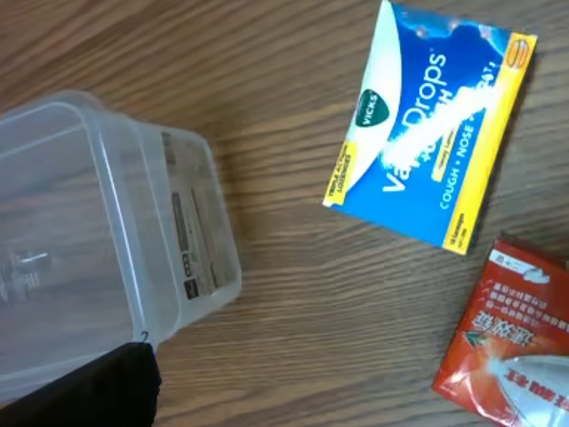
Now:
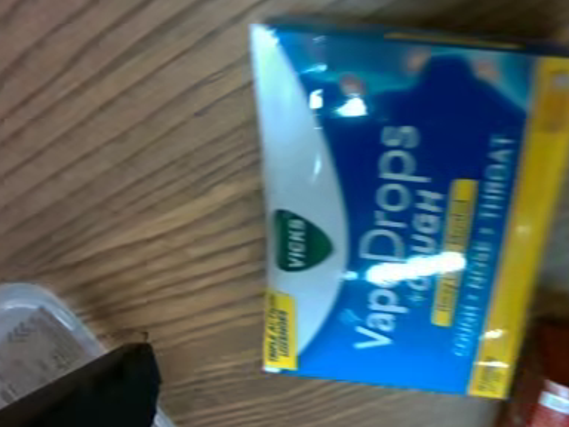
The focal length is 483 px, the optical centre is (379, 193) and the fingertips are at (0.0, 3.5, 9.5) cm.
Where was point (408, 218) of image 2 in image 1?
[432, 104]
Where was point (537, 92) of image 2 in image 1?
[508, 48]
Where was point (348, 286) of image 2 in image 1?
[390, 142]
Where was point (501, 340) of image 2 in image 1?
[469, 200]
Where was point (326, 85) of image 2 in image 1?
[409, 30]
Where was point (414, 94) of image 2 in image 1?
[449, 39]
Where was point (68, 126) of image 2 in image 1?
[263, 56]
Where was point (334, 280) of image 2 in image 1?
[384, 136]
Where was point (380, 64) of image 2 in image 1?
[436, 24]
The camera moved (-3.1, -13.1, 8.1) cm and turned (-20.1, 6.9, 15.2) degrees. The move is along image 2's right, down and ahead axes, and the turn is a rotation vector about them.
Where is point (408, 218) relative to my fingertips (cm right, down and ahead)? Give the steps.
Match in image 1: (432, 104)
Lens distortion: small
With the camera's turn undone = (432, 104) rotated by (20.1, -6.9, -15.2) degrees = (324, -94)
Shift in y = -94 - 218 = -312 px
Pixels from centre = -94 - 193 = -287 px
Depth = (focal length * move down - pixels from centre * move ahead) / shift = (483 * (-13.1) - (-287) * 8.1) / (-312) = (-6327.3 - (-2324.7)) / (-312) = -4002.6 / (-312) = 12.8 cm
Right of the camera = (x - centre x) * depth / focal length = (408 - 379) * 12.8 / 483 = 0.8 cm
Down from the camera = (y - centre y) * depth / focal length = (218 - 193) * 12.8 / 483 = 0.7 cm
Offset = (right, down, depth) - fingertips = (0.8, 0.7, 12.8) - (0.0, 3.5, 9.5) = (0.8, -2.8, 3.3) cm
If I closed now, would that point be between the fingertips? no
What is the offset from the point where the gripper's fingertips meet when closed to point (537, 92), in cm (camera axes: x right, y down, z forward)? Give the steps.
Match in image 1: (508, 48)
Lens distortion: small
With the camera's turn undone = (508, 48) rotated by (20.1, -6.9, -15.2) degrees = (392, -189)
Shift in y = -189 - 92 = -281 px
Pixels from centre = -189 - 193 = -382 px
Depth = (focal length * move down - pixels from centre * move ahead) / shift = (483 * (-13.1) - (-382) * 8.1) / (-281) = (-6327.3 - (-3094.2)) / (-281) = -3233.1 / (-281) = 11.5 cm
Right of the camera = (x - centre x) * depth / focal length = (537 - 379) * 11.5 / 483 = 3.8 cm
Down from the camera = (y - centre y) * depth / focal length = (92 - 193) * 11.5 / 483 = -2.4 cm
Offset = (right, down, depth) - fingertips = (3.8, -2.4, 11.5) - (0.0, 3.5, 9.5) = (3.8, -5.9, 2.0) cm
If I closed now, would that point be between the fingertips? no
